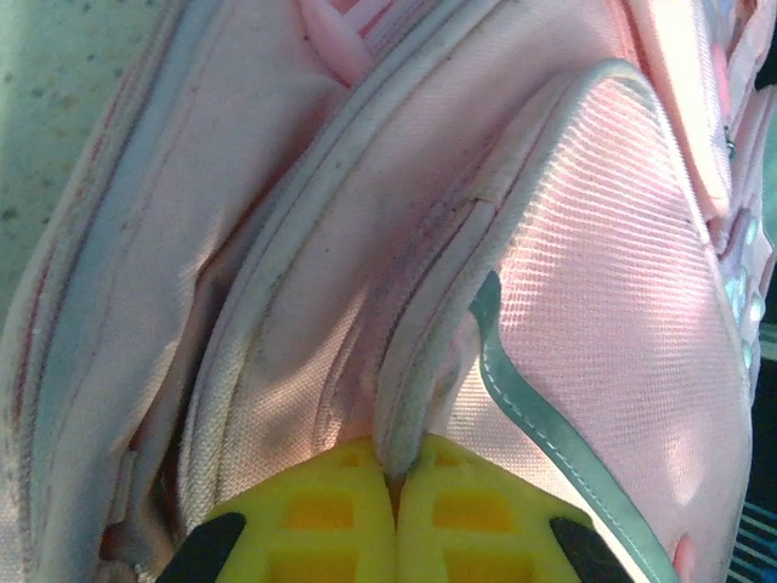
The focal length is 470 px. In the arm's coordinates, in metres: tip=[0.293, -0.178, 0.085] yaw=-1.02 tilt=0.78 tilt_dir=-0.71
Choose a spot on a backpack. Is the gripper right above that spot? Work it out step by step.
Backpack: at (413, 401)
Going straight down, the gripper lands at: (354, 438)
Error right in the image ≈ -0.002 m
Error up in the image ≈ 0.016 m
Image right, in the arm's axes = (cos(yaw), sin(yaw)) = (cos(-1.02), sin(-1.02)) = (0.523, -0.852)
Image up, in the arm's axes = (-sin(yaw), cos(yaw)) = (0.852, 0.523)
Move = error right × image right + error up × image up = -0.002 × (0.523, -0.852) + 0.016 × (0.852, 0.523) = (0.013, 0.010) m
New position = tip + move = (0.293, -0.178) + (0.013, 0.010) = (0.306, -0.168) m
Length of the move = √(0.013² + 0.010²) = 0.016 m
Lined up (within 0.02 m)? 0.016 < 0.02, so yes
